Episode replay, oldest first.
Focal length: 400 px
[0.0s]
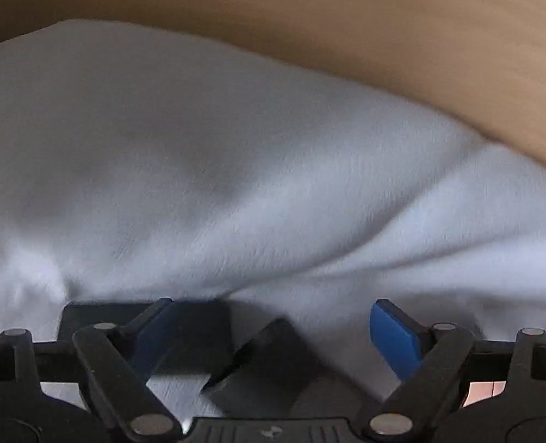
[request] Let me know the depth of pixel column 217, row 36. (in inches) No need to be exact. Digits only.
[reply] 6
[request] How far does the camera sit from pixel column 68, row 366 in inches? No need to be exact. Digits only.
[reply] 3
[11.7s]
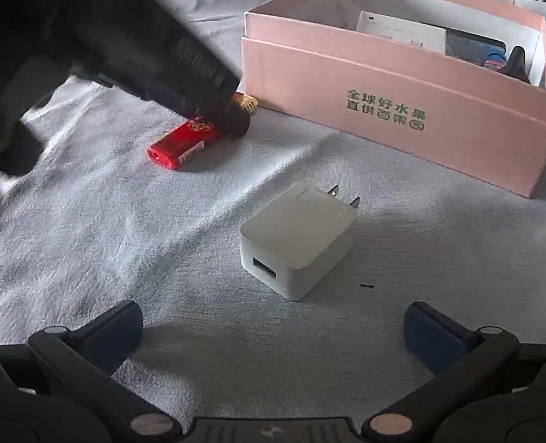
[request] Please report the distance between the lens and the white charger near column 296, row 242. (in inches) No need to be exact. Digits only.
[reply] 6
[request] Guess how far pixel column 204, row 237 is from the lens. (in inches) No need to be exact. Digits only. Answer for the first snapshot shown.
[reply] 6
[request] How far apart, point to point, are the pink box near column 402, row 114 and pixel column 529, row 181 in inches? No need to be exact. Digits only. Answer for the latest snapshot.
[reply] 3
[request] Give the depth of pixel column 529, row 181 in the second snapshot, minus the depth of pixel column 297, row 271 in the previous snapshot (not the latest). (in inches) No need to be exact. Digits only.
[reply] 2
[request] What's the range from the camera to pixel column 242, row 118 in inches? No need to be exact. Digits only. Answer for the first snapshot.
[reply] 6
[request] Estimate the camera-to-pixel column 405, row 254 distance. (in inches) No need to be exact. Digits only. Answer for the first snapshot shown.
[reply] 6
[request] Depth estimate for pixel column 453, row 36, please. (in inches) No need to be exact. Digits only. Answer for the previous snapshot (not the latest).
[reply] 5
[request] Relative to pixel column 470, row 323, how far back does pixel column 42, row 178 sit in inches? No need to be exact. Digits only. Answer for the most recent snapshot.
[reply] 3
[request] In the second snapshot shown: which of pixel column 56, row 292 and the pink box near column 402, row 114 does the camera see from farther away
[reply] pink box near column 402, row 114
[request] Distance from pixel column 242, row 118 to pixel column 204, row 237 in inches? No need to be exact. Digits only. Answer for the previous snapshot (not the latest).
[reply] 2
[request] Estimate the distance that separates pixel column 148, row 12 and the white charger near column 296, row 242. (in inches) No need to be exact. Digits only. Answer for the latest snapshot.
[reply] 4
